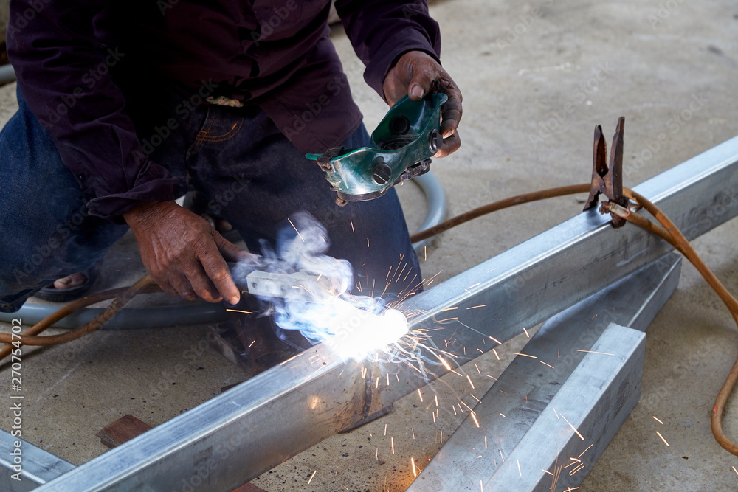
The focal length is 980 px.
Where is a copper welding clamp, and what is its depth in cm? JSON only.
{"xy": [608, 174], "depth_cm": 135.0}
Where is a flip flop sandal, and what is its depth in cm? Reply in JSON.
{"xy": [69, 291], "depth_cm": 159.0}
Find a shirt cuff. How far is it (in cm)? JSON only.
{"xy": [133, 198], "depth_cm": 122.8}
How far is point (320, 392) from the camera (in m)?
1.11
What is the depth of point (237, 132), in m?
1.40
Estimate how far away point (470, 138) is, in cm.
211.9
